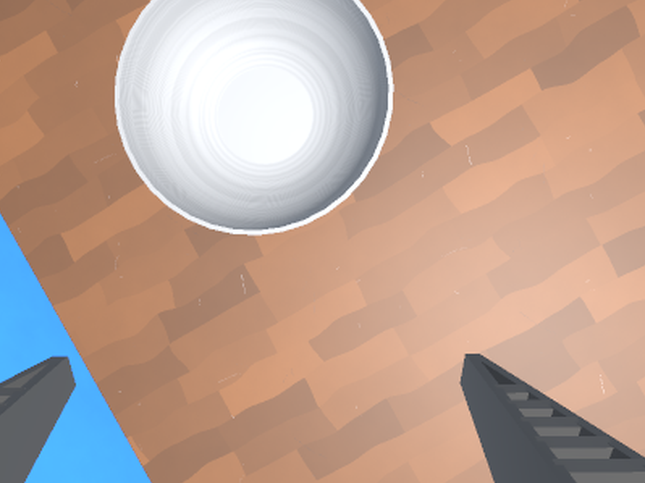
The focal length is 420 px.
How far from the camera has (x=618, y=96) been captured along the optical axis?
31.3 centimetres

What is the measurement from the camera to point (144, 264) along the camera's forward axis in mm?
328

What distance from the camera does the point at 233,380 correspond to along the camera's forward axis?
329 mm

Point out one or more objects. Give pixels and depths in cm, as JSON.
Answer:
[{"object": "bowl", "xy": [254, 94], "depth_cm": 31.8}]

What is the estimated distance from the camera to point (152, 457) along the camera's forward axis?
0.33 metres

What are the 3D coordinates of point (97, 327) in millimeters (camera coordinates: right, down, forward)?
(-176, 67, 331)

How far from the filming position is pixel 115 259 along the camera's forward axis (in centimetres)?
32.9

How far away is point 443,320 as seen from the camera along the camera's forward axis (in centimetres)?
32.2

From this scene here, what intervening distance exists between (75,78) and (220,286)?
0.20 metres

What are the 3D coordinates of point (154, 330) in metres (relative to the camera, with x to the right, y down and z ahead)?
(-0.131, 0.069, 0.330)

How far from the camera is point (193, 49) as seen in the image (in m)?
0.30

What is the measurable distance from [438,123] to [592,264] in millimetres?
154

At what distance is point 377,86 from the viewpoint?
280mm

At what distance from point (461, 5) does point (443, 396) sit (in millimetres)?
293
